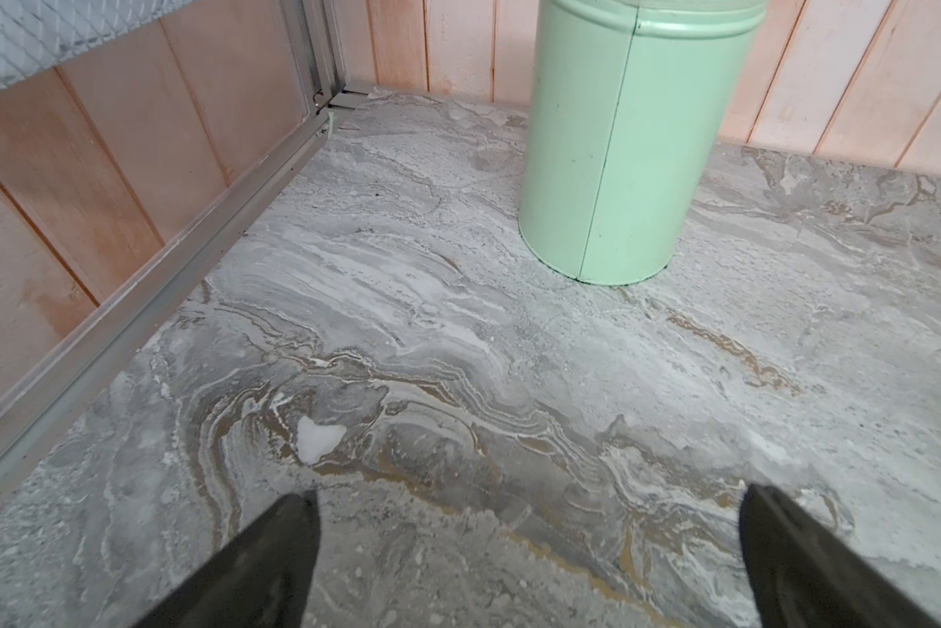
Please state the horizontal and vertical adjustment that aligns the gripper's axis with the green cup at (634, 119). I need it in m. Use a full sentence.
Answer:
You point straight at the green cup at (634, 119) after moving 0.046 metres right and 0.048 metres up.
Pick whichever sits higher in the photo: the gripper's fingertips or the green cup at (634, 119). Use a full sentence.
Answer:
In the photo, the green cup at (634, 119) appears higher than the gripper's fingertips.
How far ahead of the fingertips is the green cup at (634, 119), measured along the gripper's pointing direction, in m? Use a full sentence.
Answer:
Projected onto the approach axis, the distance from the fingertips to the green cup at (634, 119) comes to 0.135 metres.
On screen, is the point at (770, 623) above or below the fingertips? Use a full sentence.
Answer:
In the shot, the point at (770, 623) is below the fingertips.
